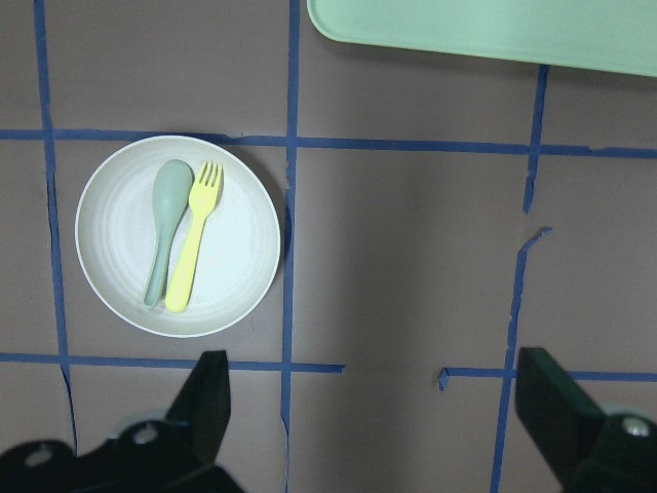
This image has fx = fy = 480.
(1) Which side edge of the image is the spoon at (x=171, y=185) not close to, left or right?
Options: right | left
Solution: right
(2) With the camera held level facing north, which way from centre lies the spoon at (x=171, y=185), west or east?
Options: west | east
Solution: west
